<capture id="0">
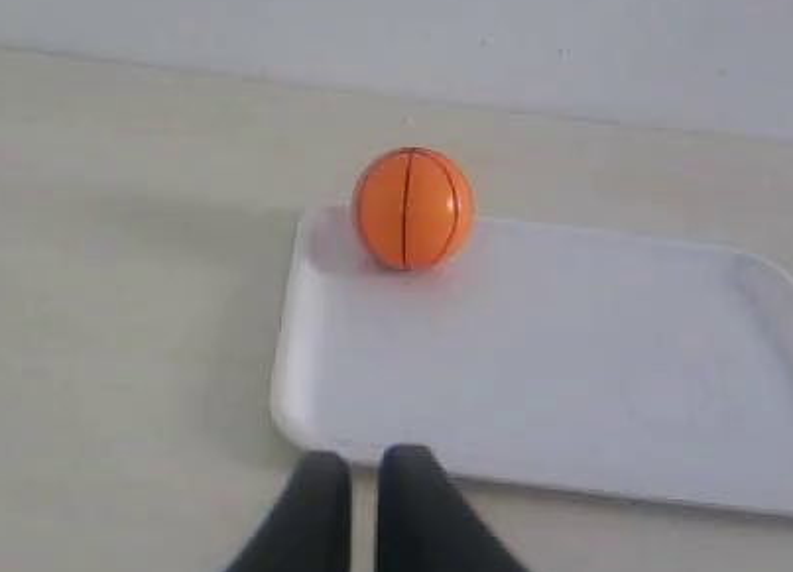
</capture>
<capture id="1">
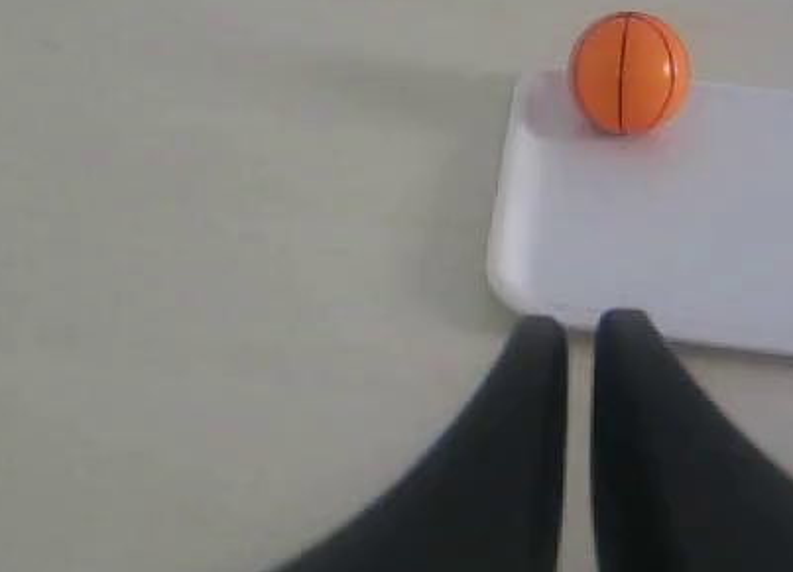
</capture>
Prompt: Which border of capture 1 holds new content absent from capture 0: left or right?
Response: left

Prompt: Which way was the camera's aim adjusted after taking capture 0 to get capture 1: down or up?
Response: down

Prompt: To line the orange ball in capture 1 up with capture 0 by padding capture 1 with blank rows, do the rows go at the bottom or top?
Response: top

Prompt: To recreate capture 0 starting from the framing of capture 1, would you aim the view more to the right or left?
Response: right

